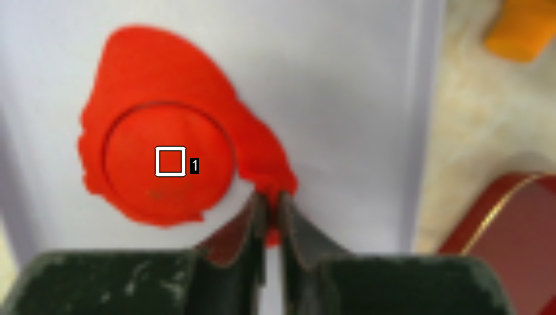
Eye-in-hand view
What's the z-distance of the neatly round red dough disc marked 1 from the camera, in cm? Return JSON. {"answer_cm": 14.6}
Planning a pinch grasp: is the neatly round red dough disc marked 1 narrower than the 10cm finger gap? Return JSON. {"answer": true}
